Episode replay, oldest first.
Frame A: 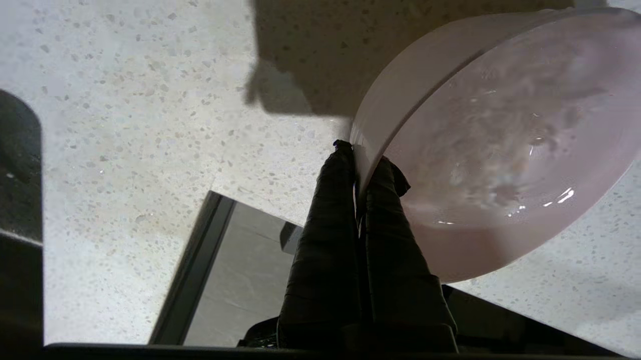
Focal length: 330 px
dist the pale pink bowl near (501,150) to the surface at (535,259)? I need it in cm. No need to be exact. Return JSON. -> {"answer_cm": 13}
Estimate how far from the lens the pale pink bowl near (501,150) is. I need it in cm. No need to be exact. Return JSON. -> {"answer_cm": 16}
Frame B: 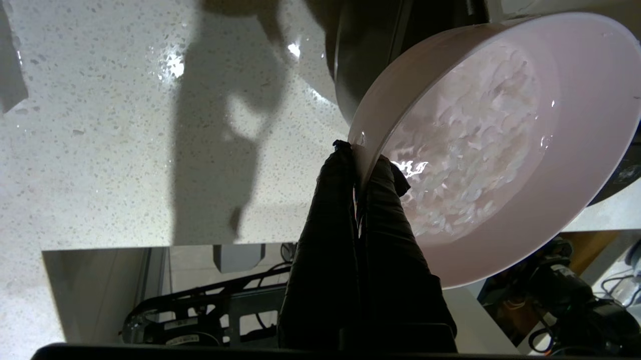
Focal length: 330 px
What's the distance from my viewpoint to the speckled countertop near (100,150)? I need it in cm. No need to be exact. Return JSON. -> {"answer_cm": 31}
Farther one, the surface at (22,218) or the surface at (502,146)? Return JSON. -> {"answer": "surface at (22,218)"}
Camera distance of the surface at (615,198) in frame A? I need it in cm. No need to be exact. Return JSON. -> {"answer_cm": 21}
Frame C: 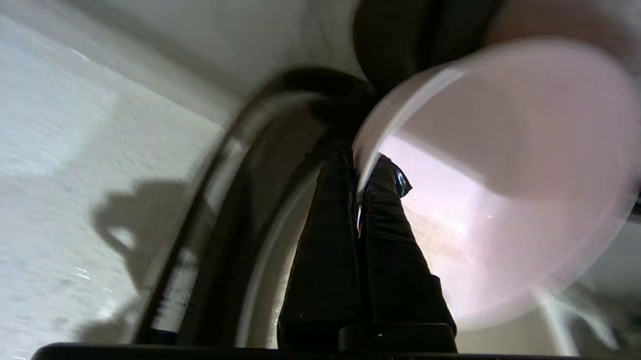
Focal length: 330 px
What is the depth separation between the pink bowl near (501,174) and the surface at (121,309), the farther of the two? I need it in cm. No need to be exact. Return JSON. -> {"answer_cm": 4}
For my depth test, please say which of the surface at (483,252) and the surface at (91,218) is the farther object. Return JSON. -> {"answer": "surface at (91,218)"}
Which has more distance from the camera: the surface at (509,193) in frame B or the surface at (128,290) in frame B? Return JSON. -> {"answer": "surface at (128,290) in frame B"}
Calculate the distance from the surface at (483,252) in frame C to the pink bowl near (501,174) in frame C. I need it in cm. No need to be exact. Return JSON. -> {"answer_cm": 4}
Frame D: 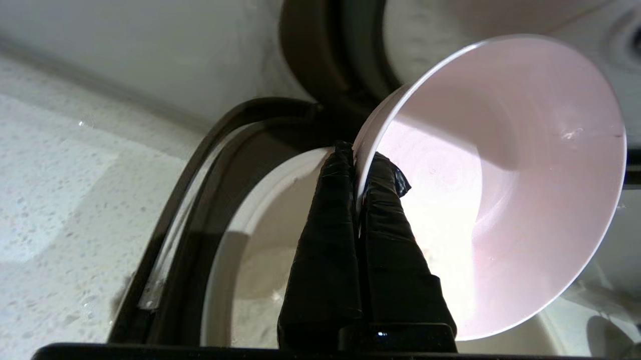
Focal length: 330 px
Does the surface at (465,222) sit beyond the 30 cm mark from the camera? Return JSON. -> {"answer": false}
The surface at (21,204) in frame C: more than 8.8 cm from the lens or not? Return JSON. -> {"answer": true}
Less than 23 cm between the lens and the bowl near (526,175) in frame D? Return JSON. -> {"answer": true}
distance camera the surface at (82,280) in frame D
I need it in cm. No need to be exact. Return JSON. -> {"answer_cm": 23}
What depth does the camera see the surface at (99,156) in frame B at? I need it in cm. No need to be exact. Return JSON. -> {"answer_cm": 32}
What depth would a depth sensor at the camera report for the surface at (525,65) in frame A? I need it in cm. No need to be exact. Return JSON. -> {"answer_cm": 14}
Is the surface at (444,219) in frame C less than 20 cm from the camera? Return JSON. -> {"answer": true}
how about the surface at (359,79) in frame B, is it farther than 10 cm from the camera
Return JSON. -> {"answer": true}
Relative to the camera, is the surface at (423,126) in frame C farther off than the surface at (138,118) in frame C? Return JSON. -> {"answer": false}
